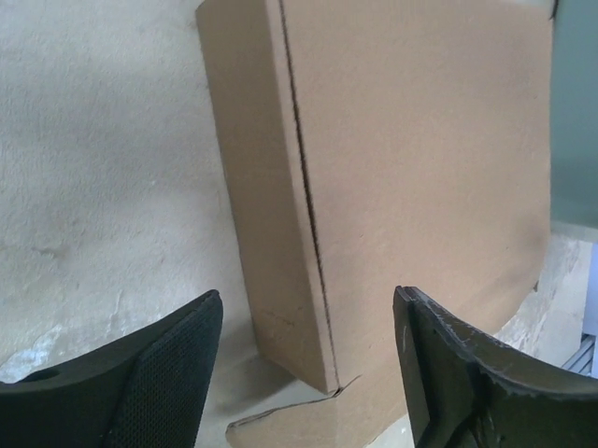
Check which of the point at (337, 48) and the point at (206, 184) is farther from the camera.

The point at (206, 184).

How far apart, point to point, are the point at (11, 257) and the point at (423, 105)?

Around 19.2 cm.

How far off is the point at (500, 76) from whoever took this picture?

Around 24.8 cm.

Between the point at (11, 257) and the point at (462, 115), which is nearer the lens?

The point at (11, 257).

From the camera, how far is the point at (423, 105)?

Around 20.3 cm.

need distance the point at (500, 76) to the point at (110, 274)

Around 25.1 cm.

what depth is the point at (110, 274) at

Around 18.1 cm.

